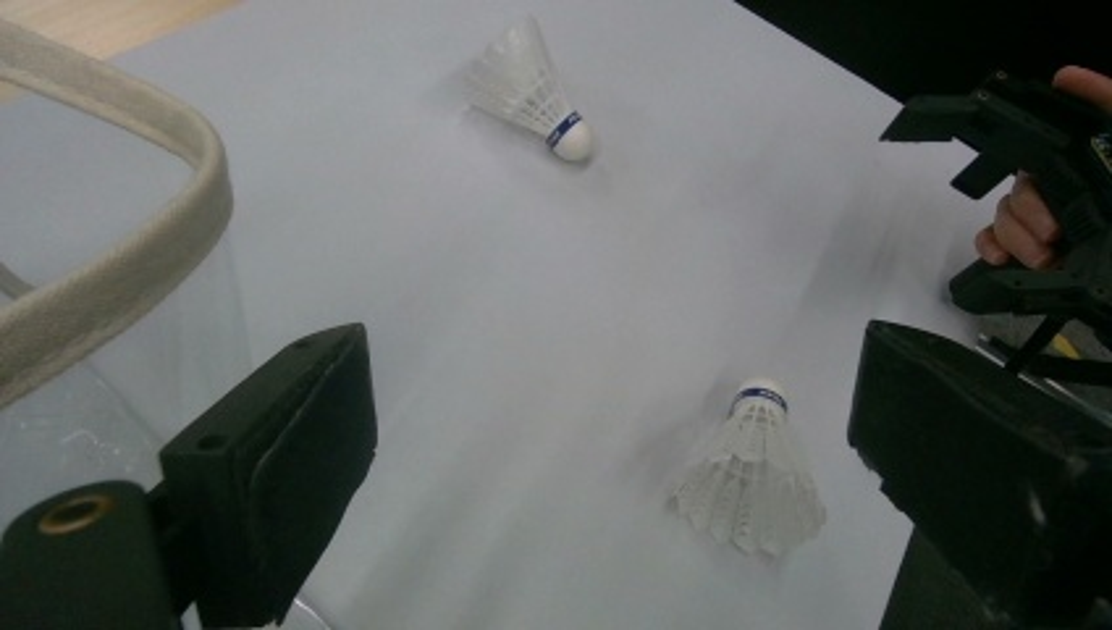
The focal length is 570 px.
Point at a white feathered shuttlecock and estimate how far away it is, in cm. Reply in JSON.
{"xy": [746, 497], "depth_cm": 27.4}
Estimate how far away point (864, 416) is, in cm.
9.0
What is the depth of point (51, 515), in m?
0.059
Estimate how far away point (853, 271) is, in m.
0.362
